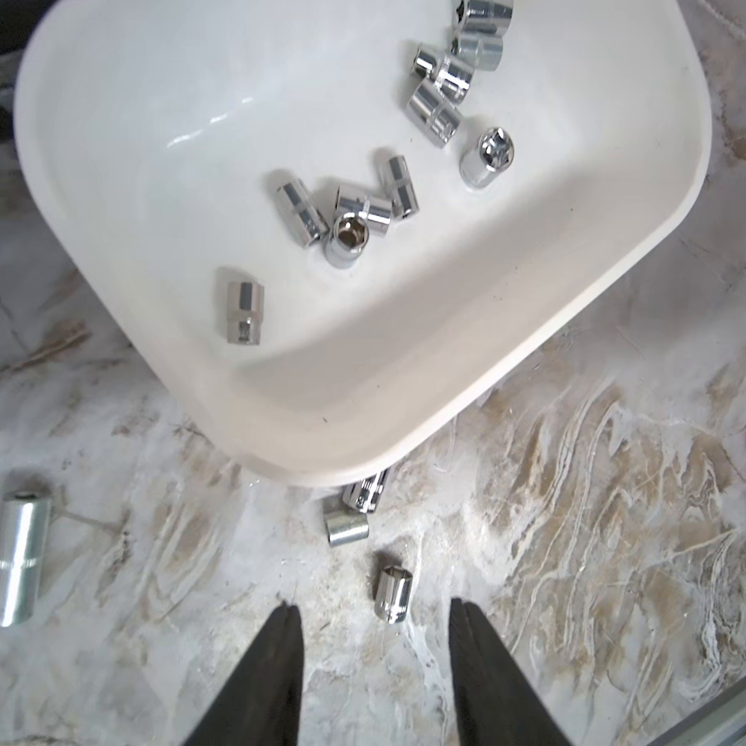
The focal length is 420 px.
To narrow the gap between the small socket located at x=246, y=293 and the long chrome socket located at x=432, y=112 by nudging only the long chrome socket located at x=432, y=112, which side of the long chrome socket located at x=432, y=112 do you touch, left or right, in the camera's view?
Answer:
right
To carry something from the small socket located at x=246, y=293 over to the long chrome socket located at x=432, y=112, which direction in the camera image does the arm travel, right or left?
Answer:
right
